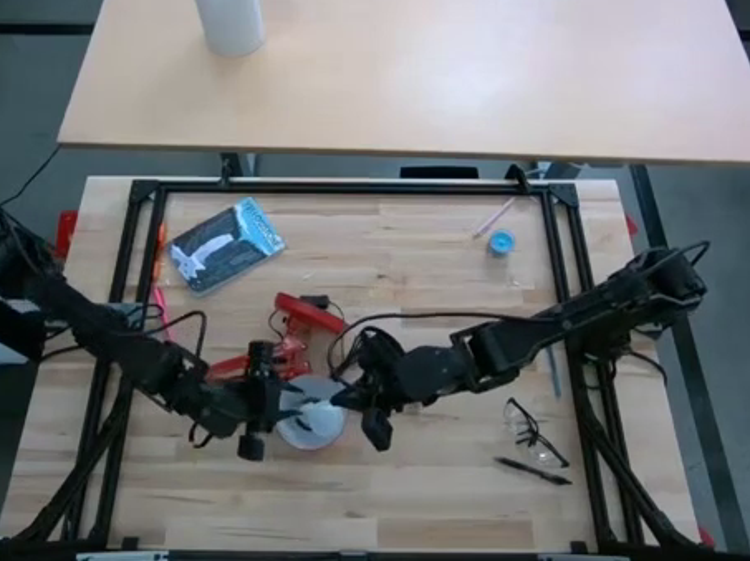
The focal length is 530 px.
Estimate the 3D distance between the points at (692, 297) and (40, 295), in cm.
81.8
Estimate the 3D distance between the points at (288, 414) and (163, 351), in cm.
23.7
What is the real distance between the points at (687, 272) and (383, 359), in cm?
40.2
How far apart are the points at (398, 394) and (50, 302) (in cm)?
46.4
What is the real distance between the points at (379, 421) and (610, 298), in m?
0.32
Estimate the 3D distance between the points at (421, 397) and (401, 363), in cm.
5.3
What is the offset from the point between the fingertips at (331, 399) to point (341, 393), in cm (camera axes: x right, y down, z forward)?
1.5, -1.2, -1.0
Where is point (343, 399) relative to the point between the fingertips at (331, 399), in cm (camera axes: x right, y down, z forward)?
1.7, -0.5, -2.1
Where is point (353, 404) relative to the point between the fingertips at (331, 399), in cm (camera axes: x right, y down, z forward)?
3.1, 0.2, -2.2
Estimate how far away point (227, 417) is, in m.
0.69
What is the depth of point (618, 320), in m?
0.83
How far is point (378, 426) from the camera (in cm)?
66.5
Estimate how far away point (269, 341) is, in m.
0.82
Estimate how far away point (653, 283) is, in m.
0.69
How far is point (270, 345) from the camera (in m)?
0.82
